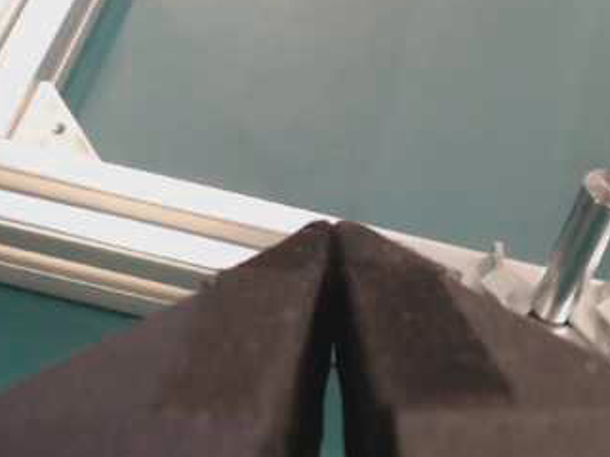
[request] What's the distance to the surface at (x=128, y=134) from the camera position (cm)? No need to be exact.
[reply] 40cm
[request] i need the depth for the surface at (x=603, y=406)
(Unit: cm) No need to be exact.
[reply] 8cm
[request] At what distance from the camera does the surface at (x=140, y=44) appear (cm)? No need to be exact.
[reply] 42cm
[request] What distance is the surface at (x=422, y=153) from the camera at (cm)? No need to be exact.
[reply] 41cm
[request] Where along the depth axis is the surface at (x=98, y=402), counting from the camera (cm)? No need to be exact.
[reply] 9cm
[request] What's nearer the camera in this picture, the surface at (x=298, y=132) or the surface at (x=8, y=227)?
[reply] the surface at (x=8, y=227)
